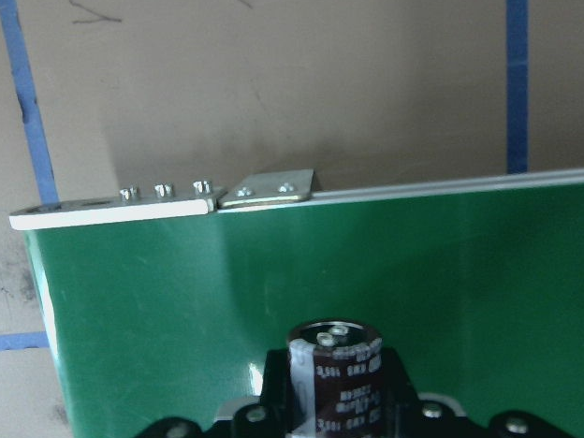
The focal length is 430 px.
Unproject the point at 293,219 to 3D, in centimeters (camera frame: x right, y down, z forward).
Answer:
(0.1, 0.0, 15.7)

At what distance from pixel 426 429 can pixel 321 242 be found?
72 mm

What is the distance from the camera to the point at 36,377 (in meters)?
0.26

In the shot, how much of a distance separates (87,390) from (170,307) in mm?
55

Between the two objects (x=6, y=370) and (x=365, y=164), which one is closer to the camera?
(x=365, y=164)

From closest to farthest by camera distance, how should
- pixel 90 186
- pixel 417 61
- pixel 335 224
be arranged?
1. pixel 335 224
2. pixel 417 61
3. pixel 90 186

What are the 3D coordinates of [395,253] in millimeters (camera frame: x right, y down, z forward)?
(38, 12, 158)

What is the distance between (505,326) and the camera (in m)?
0.16

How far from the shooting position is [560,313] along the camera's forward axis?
159 millimetres

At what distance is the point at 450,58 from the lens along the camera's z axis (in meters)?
0.20

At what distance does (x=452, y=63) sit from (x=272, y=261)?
12.9 cm

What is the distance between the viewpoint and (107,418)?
0.603 feet

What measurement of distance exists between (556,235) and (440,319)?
51 millimetres

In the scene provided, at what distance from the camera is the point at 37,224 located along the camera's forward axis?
16.2 centimetres

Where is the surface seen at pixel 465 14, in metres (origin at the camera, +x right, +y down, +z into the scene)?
(0.080, -0.095, 0.198)

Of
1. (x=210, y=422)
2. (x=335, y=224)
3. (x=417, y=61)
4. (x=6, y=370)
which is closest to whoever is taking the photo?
(x=335, y=224)

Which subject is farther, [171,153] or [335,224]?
[171,153]

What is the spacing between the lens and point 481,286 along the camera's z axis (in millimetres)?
159

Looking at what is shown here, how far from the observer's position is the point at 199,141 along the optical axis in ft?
0.73

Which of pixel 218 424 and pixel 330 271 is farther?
pixel 330 271

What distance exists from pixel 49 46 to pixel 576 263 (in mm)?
254

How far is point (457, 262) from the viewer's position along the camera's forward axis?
15.7 cm

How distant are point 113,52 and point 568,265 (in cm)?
22.1
